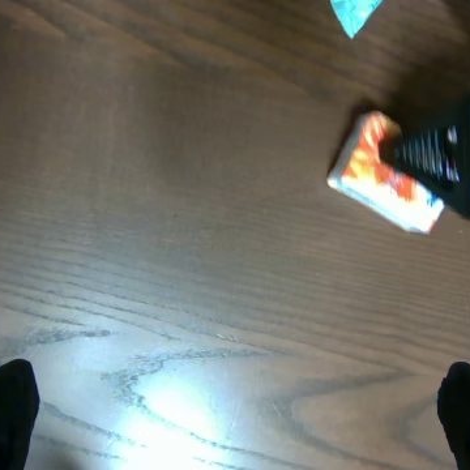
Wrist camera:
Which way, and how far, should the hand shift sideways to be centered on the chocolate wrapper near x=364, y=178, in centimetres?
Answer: Right 8.6 centimetres.
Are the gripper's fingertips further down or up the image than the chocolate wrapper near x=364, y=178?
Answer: Down.
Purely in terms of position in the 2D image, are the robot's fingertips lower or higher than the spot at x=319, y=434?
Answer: Higher.
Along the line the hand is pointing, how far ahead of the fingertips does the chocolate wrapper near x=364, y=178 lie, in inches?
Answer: 7.8 inches.
